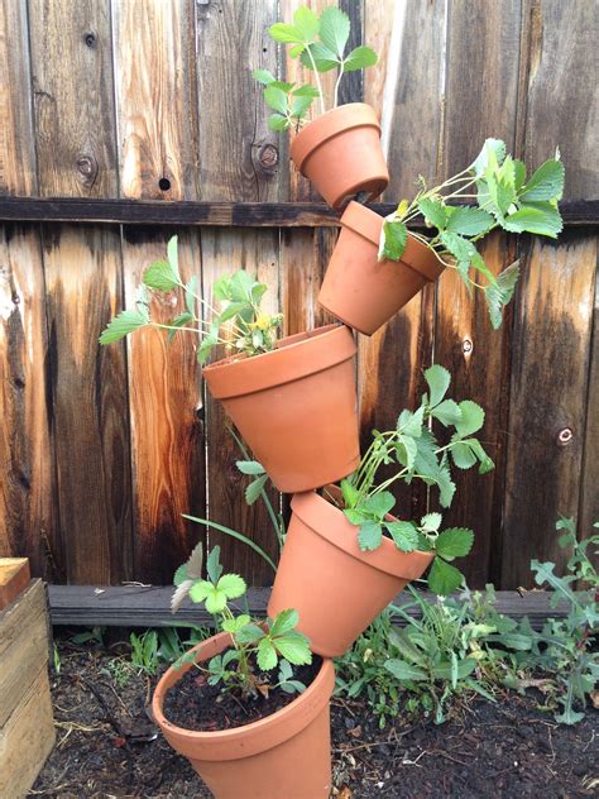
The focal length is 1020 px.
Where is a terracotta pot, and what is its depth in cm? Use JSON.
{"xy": [296, 406], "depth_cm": 127.3}
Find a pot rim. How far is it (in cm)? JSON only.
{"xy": [249, 731], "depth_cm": 122.2}
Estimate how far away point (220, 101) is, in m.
1.593
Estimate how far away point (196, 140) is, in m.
1.606
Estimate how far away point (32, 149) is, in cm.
160.2
